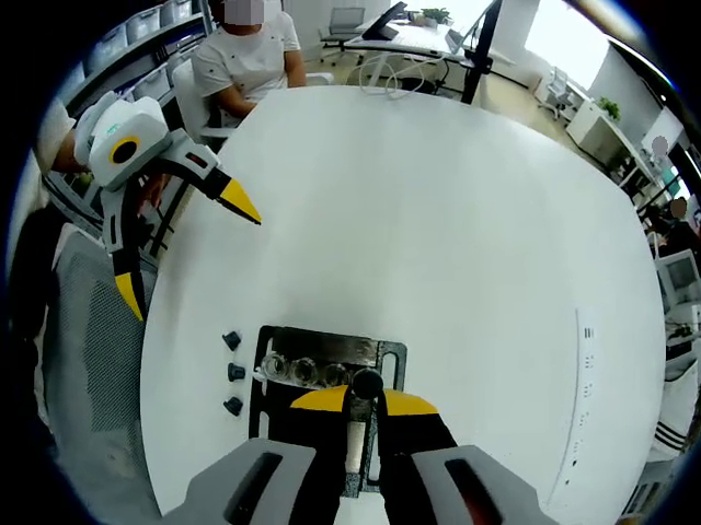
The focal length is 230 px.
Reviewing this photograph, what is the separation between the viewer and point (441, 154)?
0.293 metres

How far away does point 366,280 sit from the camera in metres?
0.222

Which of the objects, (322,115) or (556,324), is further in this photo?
(322,115)

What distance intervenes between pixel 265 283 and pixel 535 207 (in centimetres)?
37.8

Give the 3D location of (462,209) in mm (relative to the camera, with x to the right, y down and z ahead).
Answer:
(124, -82, 256)

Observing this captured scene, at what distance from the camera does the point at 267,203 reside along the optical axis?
255mm

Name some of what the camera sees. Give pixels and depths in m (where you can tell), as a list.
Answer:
- black vise (330, 349): 0.159 m
- person (253, 54)
- dark rubber stopper (366, 385): 0.115 m

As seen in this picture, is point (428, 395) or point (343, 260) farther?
point (343, 260)

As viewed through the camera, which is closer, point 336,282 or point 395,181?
point 336,282

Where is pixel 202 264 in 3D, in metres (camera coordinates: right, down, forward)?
(-0.186, -0.014, 0.226)

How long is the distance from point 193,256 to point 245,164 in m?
0.154

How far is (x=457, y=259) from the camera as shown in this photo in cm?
23.1

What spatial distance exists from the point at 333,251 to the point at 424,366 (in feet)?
0.468

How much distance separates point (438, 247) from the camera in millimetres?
236

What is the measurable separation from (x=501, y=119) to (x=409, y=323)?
19.78 inches

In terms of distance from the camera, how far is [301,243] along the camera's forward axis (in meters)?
0.236

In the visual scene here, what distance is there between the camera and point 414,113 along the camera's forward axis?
0.336m

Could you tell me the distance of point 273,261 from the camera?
0.228 meters
